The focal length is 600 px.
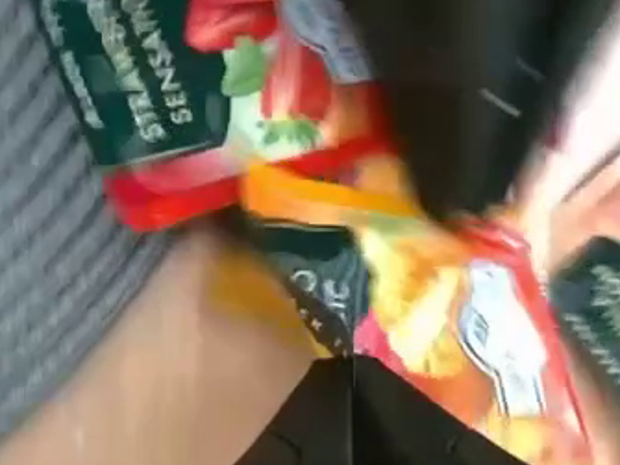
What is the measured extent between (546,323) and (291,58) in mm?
83

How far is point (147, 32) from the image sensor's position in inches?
4.45

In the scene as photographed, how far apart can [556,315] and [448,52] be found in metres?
0.069

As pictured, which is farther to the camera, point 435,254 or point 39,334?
point 435,254

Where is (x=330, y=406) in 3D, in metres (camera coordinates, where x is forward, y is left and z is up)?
(0.082, -0.003, -0.024)

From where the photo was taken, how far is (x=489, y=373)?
0.129 meters

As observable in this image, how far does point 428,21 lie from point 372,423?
0.251ft

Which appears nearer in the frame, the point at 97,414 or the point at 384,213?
the point at 97,414

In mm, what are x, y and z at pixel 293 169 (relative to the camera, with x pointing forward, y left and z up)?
(122, 4, 13)

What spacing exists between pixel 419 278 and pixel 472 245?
1.6 cm

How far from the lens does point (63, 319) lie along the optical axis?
105mm

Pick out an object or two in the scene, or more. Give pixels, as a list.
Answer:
- orange sachet [474, 328]

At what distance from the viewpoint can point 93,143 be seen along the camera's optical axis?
0.107 m

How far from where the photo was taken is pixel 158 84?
0.368 ft

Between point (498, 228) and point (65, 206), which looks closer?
point (65, 206)

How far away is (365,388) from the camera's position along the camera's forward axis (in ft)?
0.292

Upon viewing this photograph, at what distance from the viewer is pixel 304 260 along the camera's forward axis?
0.389 ft

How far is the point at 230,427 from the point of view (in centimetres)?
11.4
